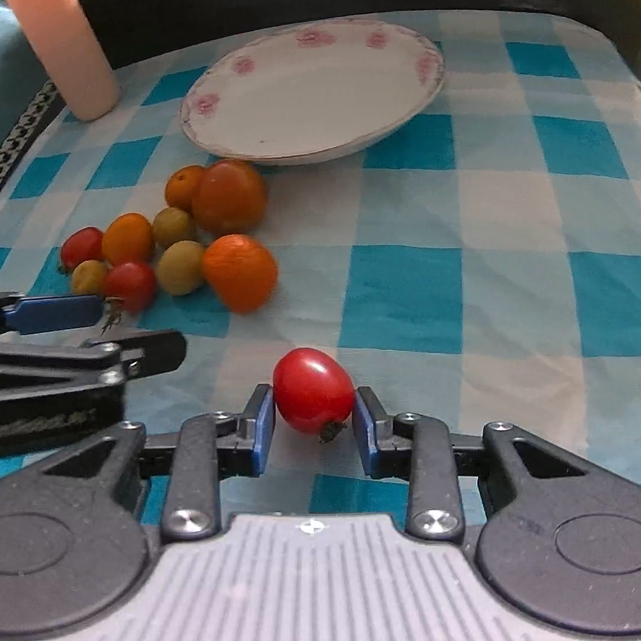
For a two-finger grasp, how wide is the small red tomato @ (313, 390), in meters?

My estimate is 0.030m.

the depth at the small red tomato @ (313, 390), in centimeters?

Around 13.1cm.

